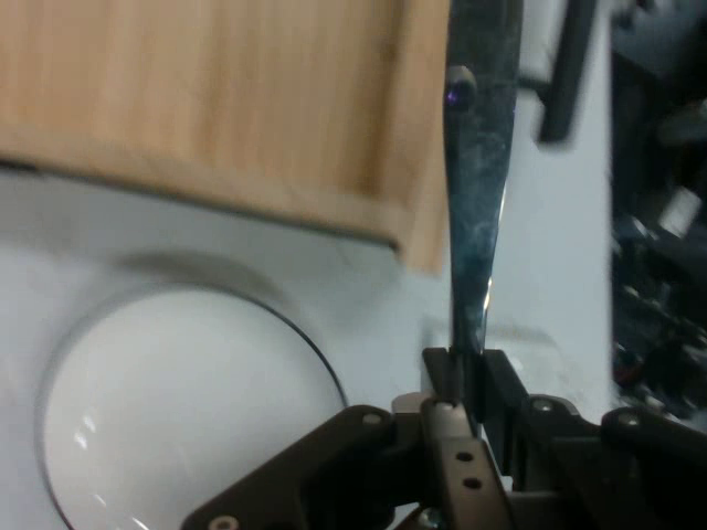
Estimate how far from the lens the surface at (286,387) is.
Approximately 39.1cm.
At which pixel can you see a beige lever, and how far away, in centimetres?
No beige lever in view.
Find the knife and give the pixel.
(477,221)
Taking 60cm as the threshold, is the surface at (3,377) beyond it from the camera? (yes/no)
No.
